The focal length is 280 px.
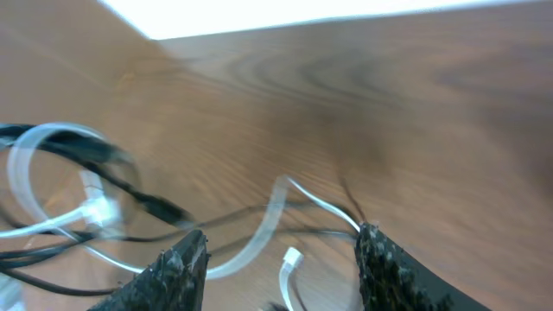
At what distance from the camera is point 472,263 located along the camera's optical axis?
0.235m

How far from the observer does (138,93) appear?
809 millimetres

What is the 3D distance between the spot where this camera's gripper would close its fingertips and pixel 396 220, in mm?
227

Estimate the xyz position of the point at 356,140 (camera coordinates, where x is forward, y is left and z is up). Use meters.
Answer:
(0.345, -0.101, 0.017)

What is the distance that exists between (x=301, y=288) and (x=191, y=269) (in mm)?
253

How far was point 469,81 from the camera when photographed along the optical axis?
0.297 m

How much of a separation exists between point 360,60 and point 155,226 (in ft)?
1.445

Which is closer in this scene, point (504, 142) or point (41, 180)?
point (504, 142)

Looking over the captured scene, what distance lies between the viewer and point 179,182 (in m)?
0.518

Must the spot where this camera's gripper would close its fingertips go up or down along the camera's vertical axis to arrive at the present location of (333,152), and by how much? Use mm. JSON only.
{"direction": "up", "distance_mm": 37}

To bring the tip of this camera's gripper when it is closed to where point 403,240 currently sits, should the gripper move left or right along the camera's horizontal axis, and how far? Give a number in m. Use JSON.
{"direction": "right", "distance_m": 0.126}

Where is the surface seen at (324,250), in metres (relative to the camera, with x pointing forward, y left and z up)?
(0.312, -0.056, -0.107)

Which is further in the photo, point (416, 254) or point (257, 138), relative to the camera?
point (257, 138)

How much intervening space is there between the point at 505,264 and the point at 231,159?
359 mm

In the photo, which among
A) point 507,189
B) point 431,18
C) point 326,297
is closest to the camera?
point 507,189

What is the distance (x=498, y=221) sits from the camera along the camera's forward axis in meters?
0.236

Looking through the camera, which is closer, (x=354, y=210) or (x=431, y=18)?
(x=354, y=210)

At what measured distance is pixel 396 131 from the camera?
32.0 cm

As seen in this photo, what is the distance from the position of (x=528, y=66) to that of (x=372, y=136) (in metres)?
0.159

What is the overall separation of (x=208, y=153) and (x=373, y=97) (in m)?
0.293

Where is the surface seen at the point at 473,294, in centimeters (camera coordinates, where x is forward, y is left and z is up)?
(22.6, -16.3, -11.4)

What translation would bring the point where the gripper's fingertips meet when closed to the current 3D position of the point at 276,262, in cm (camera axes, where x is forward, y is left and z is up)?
(24.4, -0.3, -9.6)

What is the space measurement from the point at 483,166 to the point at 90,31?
0.994m

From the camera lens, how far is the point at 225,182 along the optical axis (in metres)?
0.448

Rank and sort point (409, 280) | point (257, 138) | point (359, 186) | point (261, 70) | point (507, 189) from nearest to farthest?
point (409, 280) → point (507, 189) → point (359, 186) → point (257, 138) → point (261, 70)

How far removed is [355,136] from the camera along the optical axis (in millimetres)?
348

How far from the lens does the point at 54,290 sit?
2.039 feet
